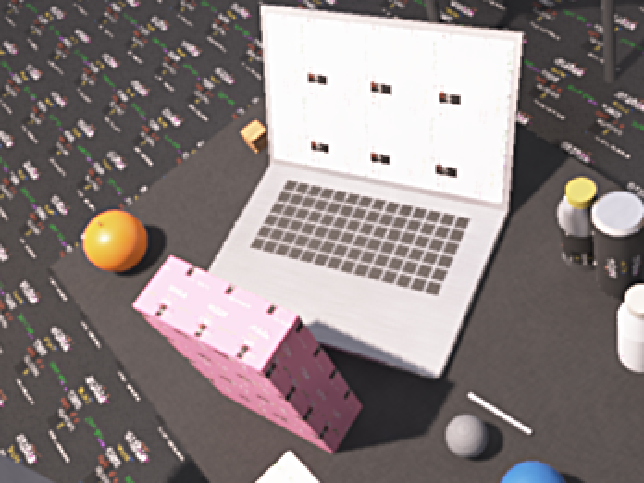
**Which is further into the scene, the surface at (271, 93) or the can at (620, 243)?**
The surface at (271, 93)

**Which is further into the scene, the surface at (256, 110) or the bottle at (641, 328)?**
The surface at (256, 110)

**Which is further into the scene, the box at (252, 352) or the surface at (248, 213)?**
The surface at (248, 213)

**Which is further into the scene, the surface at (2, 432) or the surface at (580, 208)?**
The surface at (2, 432)

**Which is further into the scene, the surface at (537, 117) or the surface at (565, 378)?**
The surface at (537, 117)

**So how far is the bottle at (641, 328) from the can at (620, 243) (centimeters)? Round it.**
9 centimeters

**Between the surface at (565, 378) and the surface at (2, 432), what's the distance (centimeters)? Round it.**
144 centimeters

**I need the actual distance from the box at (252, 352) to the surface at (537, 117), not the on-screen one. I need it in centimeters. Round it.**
137 centimeters

